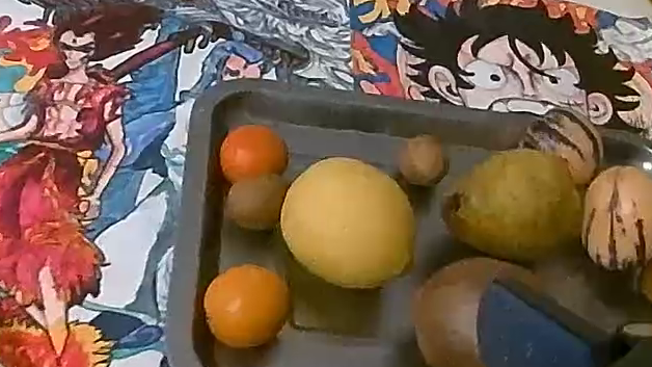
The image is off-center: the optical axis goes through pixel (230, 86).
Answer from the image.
1. Give me the signed offset of the small brown kiwi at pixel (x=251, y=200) from the camera along each of the axes x right, y down, z forward, in cm.
(0.9, 4.7, 34.9)
